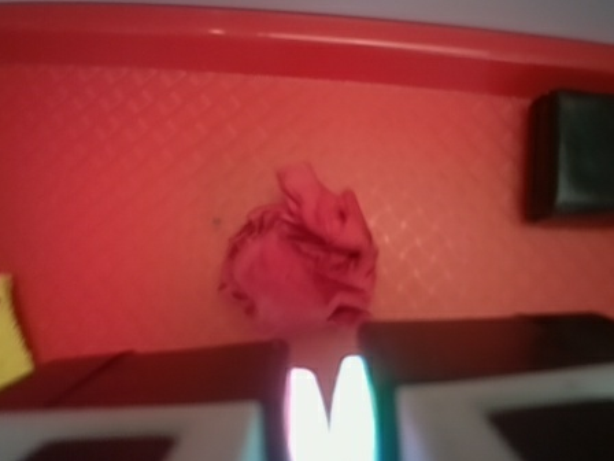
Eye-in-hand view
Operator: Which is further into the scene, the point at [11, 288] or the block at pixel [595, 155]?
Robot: The point at [11, 288]
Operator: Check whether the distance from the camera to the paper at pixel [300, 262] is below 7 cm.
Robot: No
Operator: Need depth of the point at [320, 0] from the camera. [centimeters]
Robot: 16.2 cm
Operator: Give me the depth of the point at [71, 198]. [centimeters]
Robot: 17.7 cm
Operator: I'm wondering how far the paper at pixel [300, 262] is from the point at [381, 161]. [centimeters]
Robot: 5.1 cm
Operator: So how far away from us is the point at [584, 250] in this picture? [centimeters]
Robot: 17.0 cm
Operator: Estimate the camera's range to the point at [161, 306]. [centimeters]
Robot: 17.2 cm
